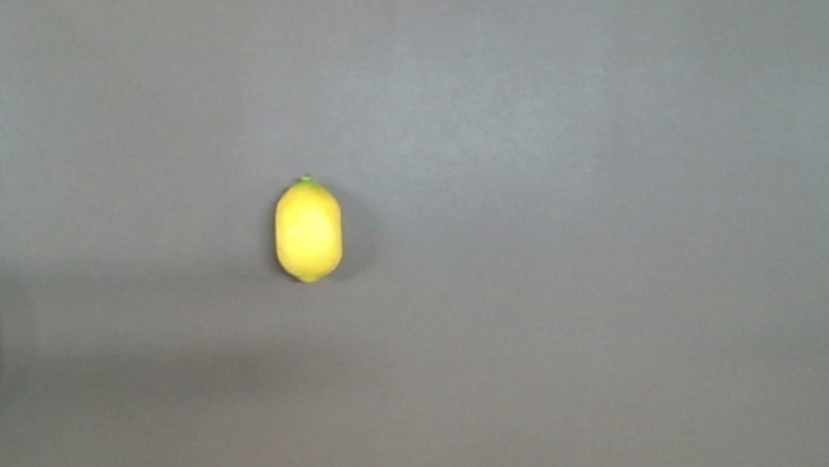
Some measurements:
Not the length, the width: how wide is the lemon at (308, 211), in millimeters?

approximately 55 millimeters

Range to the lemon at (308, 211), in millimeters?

approximately 542 millimeters

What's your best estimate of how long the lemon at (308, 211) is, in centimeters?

approximately 9.2 centimeters

